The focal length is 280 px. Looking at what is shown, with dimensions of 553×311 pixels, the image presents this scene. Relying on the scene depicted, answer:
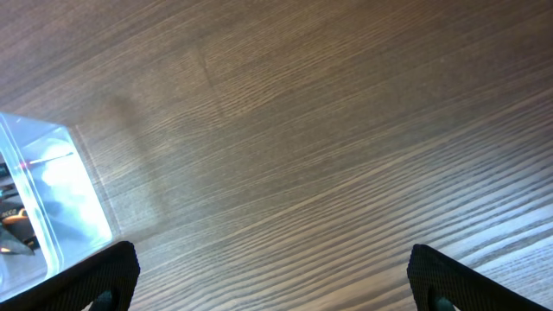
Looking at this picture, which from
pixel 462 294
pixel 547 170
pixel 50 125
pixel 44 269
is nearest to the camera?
pixel 462 294

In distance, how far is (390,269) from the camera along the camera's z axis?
0.304 meters

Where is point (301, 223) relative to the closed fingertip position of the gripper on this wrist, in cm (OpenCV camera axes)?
(3.2, 4.3, 22.1)

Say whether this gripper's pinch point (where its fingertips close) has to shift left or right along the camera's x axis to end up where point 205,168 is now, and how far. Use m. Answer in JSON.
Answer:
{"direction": "left", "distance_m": 0.080}

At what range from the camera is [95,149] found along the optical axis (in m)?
0.344

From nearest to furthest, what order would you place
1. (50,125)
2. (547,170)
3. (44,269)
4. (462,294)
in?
(462,294)
(547,170)
(50,125)
(44,269)

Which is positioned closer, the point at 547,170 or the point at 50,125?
the point at 547,170

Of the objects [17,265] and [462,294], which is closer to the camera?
[462,294]

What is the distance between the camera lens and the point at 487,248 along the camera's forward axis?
29.4 cm

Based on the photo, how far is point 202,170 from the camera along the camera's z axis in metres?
0.329

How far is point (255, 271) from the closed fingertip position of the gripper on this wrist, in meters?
0.248

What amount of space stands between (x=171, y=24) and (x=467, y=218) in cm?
40.1

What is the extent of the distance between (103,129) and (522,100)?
475 mm

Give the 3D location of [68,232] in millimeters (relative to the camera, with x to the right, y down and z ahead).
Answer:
(-204, 78, 275)

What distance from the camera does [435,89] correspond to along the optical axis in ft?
0.988

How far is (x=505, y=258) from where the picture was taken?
0.957 ft

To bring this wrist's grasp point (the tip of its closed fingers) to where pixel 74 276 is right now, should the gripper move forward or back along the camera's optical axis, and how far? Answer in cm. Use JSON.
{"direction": "back", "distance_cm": 2.8}

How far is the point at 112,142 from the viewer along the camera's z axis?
342 mm

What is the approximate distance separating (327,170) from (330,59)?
0.125 m

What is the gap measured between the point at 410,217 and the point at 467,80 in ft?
0.521

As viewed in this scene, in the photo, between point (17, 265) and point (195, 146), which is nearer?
point (195, 146)

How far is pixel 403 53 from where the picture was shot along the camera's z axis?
1.001 ft

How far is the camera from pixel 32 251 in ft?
1.098

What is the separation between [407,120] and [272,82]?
0.507 feet

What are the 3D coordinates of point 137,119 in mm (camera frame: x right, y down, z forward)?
(-165, -42, 339)

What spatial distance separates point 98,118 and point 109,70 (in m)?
0.061

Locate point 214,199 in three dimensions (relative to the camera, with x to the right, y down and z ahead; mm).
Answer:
(-69, 52, 327)
